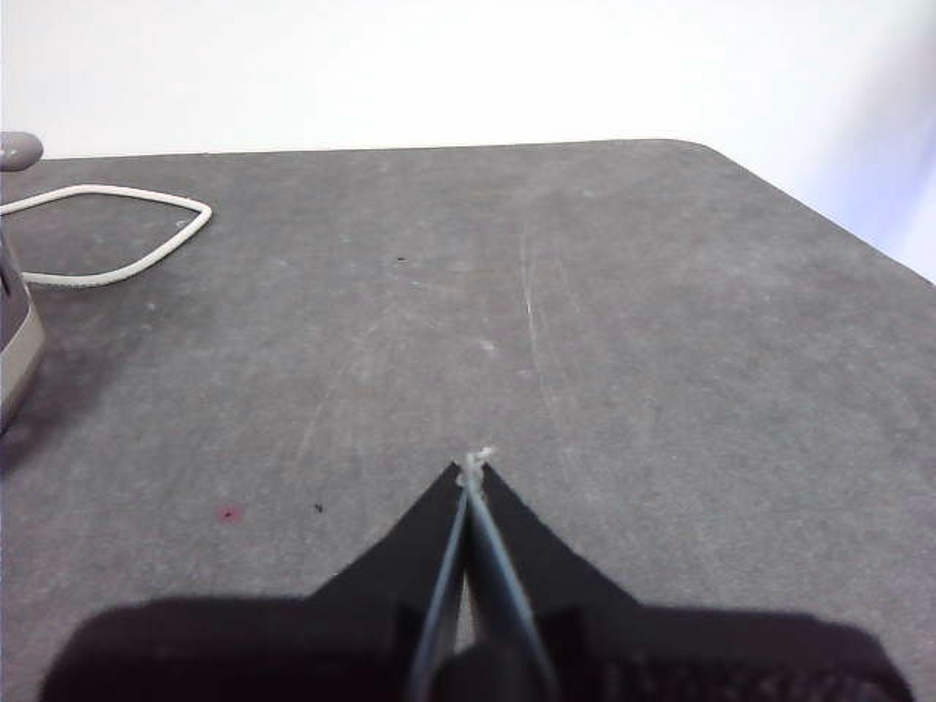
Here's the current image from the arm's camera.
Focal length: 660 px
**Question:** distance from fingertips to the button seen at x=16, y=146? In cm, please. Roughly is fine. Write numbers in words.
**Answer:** Twenty-six centimetres.

